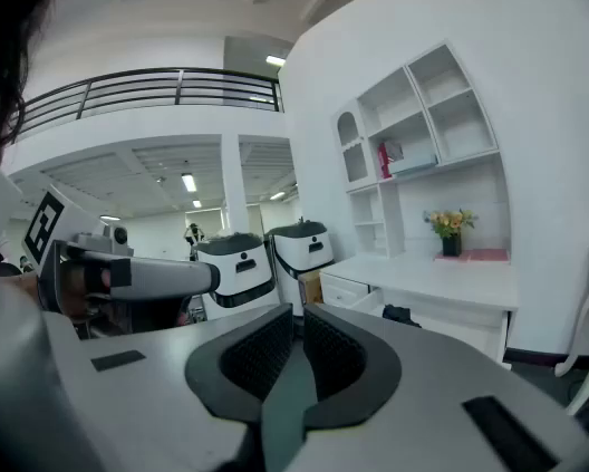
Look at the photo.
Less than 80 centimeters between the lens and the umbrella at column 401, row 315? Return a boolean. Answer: True
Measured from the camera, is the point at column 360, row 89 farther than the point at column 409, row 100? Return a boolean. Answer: True
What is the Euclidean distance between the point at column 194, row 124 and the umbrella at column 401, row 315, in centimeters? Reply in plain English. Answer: The actual distance between the point at column 194, row 124 and the umbrella at column 401, row 315 is close to 259.5 centimeters.
